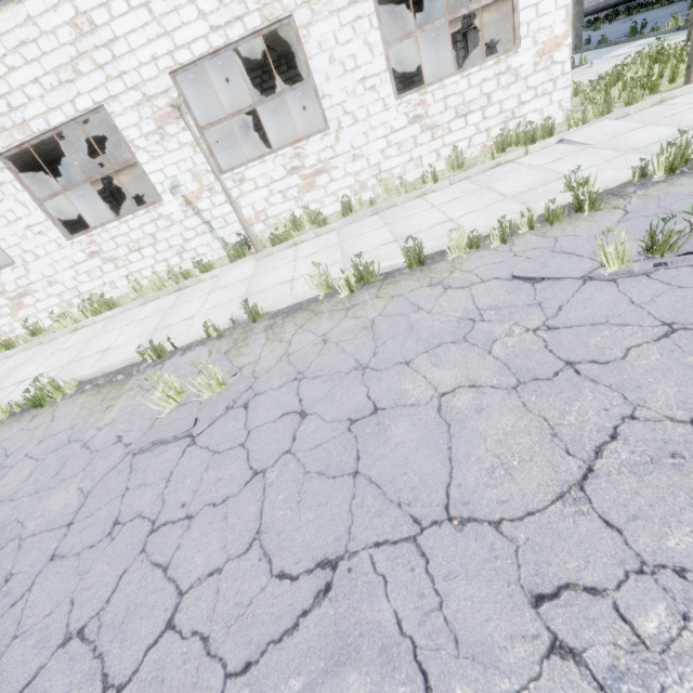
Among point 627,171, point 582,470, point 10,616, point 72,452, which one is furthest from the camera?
point 627,171

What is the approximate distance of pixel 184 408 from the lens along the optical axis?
4.21m

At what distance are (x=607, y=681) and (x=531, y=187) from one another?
250 inches

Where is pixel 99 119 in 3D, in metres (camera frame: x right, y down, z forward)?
(-8.14, -7.47, 11.41)

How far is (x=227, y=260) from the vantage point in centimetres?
912

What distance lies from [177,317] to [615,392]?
22.9ft

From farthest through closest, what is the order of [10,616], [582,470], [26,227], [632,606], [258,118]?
[258,118]
[26,227]
[10,616]
[582,470]
[632,606]

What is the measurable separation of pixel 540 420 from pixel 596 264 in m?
2.19

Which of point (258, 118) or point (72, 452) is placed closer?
point (72, 452)

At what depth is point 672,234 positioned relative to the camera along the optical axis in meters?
3.16

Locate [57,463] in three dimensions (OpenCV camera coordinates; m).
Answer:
(-3.51, 1.43, 4.21)

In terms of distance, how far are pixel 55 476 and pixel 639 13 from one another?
37725 millimetres

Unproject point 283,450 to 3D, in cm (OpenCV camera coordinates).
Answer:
(-57, 94, 311)

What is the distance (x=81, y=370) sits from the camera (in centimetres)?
643

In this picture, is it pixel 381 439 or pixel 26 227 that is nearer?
pixel 381 439

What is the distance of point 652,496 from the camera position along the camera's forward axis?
1.90 meters

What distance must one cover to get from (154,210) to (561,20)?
10.3m

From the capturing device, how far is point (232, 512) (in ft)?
9.10

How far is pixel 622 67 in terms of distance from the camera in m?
9.95

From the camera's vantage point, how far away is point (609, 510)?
1919 millimetres

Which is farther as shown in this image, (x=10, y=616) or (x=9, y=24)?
(x=9, y=24)

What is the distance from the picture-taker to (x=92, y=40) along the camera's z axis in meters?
7.01

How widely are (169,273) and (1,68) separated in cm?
494
